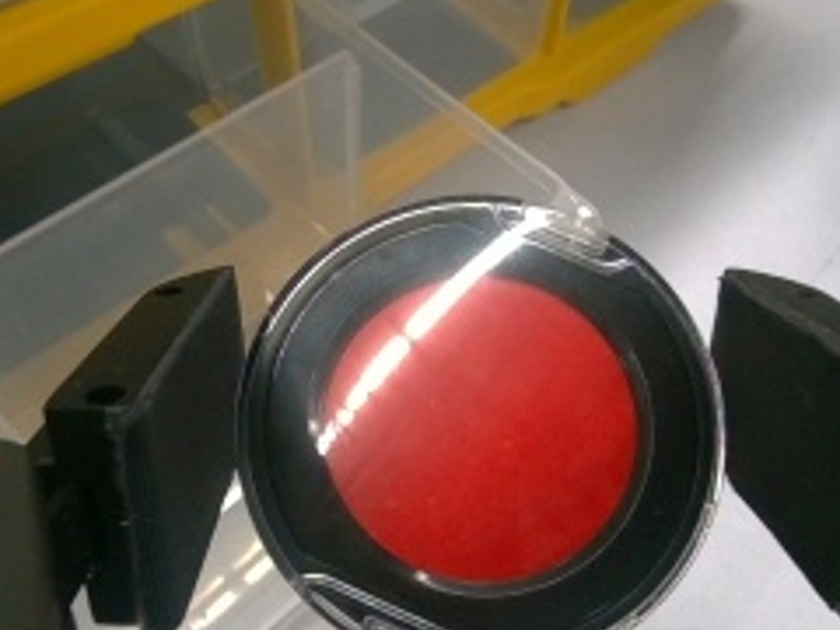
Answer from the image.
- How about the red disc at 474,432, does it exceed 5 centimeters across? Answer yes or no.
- no
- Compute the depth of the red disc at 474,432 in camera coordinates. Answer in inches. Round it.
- 4 inches
